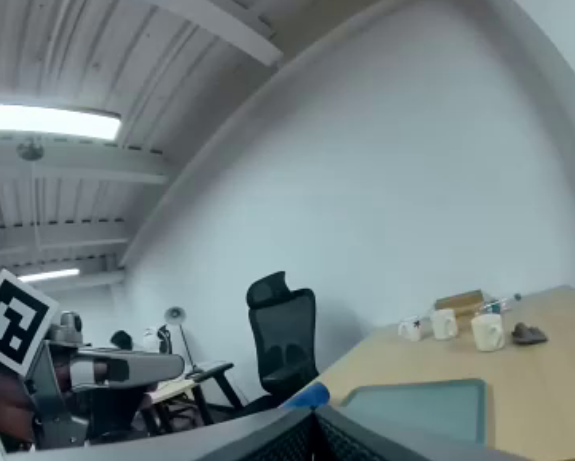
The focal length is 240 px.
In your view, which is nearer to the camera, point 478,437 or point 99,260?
point 478,437

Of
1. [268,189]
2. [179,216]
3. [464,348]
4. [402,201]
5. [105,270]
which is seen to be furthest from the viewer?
[105,270]

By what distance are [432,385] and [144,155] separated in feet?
10.927

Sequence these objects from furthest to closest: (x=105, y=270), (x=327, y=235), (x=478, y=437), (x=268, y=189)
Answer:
(x=105, y=270) > (x=268, y=189) > (x=327, y=235) > (x=478, y=437)

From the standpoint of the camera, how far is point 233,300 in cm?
194.7

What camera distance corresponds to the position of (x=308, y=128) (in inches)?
64.55

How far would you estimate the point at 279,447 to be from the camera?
6.3cm

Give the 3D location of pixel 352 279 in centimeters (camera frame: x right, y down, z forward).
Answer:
(37.6, 27.7, 132.7)

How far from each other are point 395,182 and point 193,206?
6.204ft

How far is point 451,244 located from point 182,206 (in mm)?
2453

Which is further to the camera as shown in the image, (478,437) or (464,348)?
(464,348)

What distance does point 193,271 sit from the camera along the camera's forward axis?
2.331 metres

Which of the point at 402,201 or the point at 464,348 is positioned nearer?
the point at 464,348

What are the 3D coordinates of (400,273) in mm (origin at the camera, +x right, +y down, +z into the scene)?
(595, 210, 1164)

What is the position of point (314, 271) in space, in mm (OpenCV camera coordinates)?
(169, 257, 1492)

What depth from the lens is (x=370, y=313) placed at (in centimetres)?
123.4

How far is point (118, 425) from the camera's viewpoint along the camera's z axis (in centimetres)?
14.5

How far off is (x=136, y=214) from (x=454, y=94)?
3.804 m

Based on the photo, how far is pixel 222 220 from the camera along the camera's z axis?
2.100 meters

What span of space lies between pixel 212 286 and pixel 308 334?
1.344m

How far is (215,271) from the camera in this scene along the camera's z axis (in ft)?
6.908

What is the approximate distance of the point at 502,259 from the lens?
34.06 inches

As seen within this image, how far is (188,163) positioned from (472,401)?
280.4 cm
